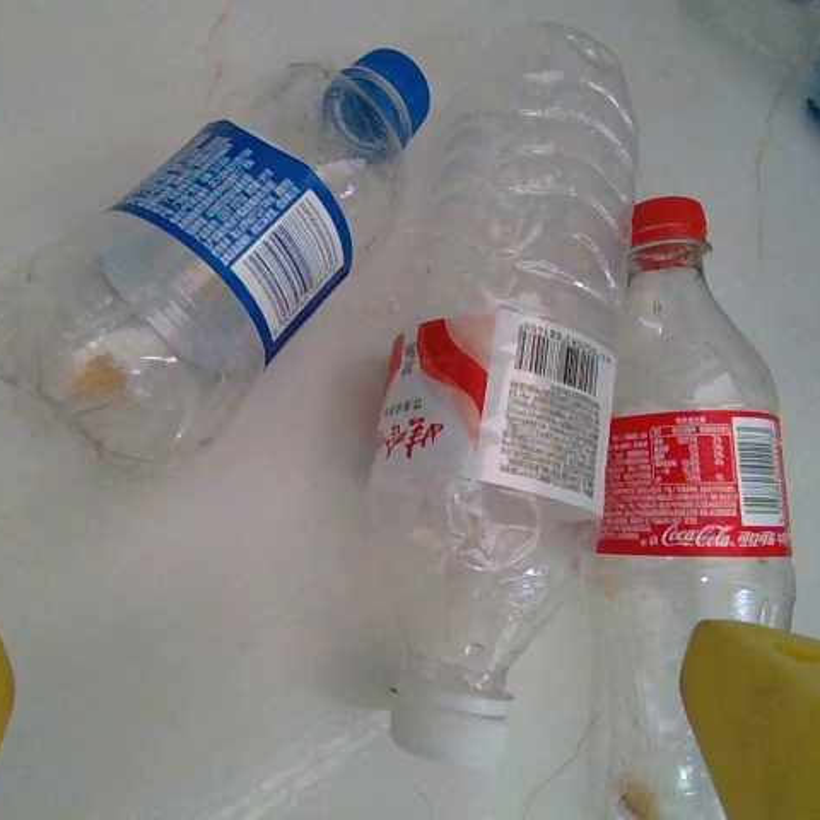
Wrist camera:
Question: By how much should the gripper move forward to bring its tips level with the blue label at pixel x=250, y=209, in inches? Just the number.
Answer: 3.9

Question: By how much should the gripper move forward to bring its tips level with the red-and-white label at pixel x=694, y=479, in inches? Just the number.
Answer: 4.3

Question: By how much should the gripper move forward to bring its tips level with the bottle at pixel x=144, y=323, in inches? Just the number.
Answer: 3.0

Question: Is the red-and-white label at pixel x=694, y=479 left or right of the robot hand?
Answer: right

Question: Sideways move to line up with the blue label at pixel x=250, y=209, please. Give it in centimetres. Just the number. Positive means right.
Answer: -2.2

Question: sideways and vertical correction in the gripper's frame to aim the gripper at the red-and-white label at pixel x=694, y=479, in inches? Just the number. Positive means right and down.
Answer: (4.3, 1.5)

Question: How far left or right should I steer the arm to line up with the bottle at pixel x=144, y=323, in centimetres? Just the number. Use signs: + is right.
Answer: -4.5

